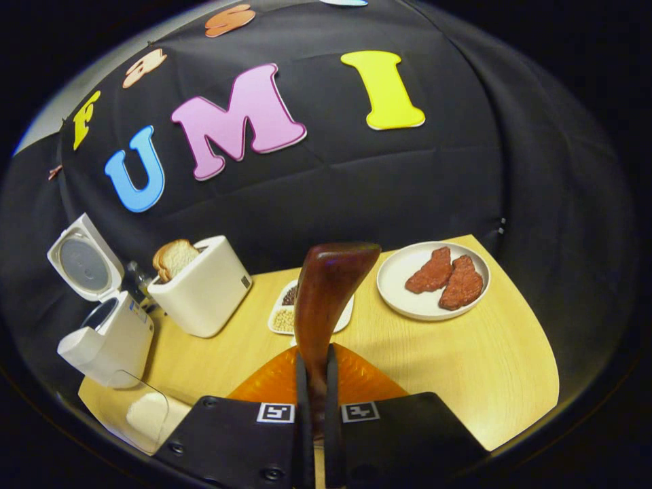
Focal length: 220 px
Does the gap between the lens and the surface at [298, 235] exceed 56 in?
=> no
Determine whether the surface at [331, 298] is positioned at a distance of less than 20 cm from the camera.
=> yes
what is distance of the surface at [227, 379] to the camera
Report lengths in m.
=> 0.257
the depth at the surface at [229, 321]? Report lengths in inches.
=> 16.1
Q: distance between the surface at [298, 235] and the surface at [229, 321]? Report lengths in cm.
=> 31.9
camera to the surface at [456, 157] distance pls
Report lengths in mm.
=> 460
